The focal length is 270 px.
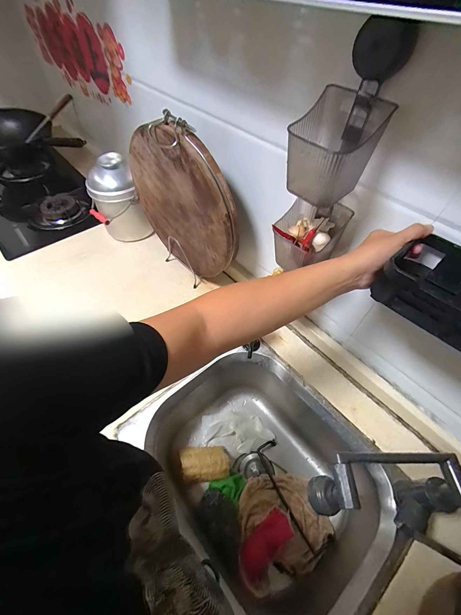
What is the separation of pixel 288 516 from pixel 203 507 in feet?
0.645

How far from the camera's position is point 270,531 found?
592 millimetres

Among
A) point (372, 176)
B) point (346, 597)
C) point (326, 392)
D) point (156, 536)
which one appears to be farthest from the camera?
point (326, 392)

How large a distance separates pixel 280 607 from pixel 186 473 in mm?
309

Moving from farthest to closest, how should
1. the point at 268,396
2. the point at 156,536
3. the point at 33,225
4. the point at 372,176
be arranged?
the point at 33,225
the point at 268,396
the point at 372,176
the point at 156,536

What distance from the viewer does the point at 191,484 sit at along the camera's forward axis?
685mm

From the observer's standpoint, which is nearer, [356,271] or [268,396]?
[356,271]

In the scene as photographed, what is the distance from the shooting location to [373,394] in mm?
617

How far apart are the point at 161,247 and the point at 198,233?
25.9 cm

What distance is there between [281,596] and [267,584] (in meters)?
0.034

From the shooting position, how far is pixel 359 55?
32.2cm

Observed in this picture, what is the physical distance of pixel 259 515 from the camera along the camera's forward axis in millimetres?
614

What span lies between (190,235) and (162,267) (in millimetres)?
241

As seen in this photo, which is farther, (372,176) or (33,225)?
(33,225)

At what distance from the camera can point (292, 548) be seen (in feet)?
1.958

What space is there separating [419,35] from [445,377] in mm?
525

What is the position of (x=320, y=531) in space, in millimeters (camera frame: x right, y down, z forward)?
(205, 511, 612)

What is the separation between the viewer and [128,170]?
0.820 metres

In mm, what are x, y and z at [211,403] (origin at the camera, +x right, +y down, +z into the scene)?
(-54, 276, 773)

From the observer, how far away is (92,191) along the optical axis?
823 millimetres

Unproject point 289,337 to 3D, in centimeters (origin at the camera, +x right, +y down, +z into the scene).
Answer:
(15.9, 8.1, 72.3)

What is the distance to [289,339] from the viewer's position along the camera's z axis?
71.9 centimetres

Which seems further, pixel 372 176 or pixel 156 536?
pixel 372 176
